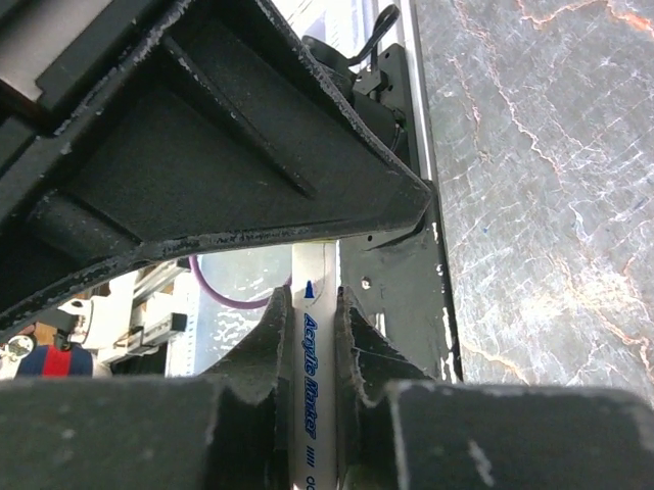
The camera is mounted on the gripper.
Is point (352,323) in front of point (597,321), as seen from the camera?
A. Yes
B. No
A.
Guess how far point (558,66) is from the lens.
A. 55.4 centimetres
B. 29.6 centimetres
B.
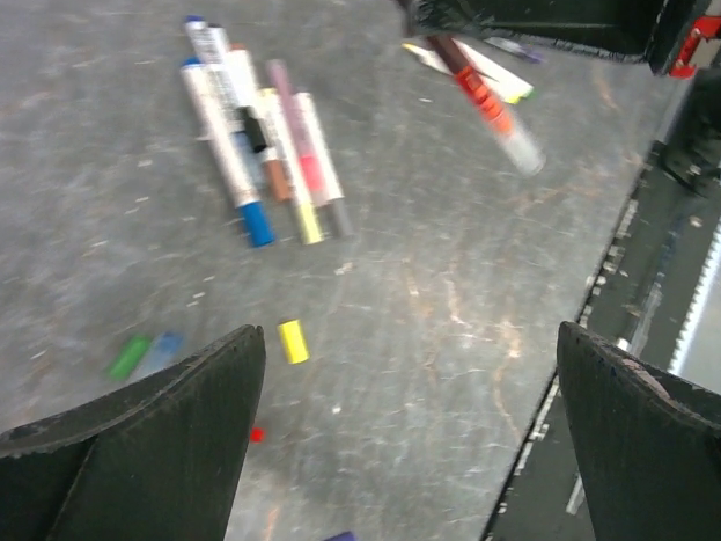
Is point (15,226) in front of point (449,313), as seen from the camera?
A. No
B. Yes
B.
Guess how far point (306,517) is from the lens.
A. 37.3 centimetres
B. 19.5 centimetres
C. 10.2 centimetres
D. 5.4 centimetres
A.
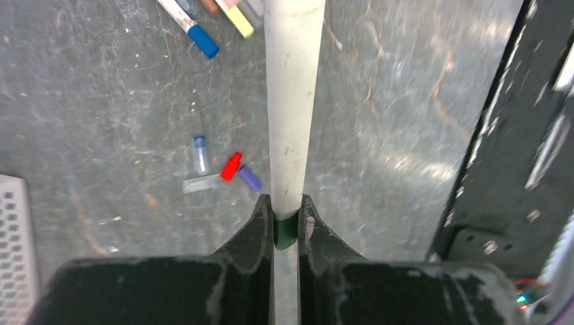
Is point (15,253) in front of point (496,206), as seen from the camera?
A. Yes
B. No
B.
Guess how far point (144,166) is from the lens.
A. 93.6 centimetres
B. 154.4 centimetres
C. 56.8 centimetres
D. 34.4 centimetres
D.
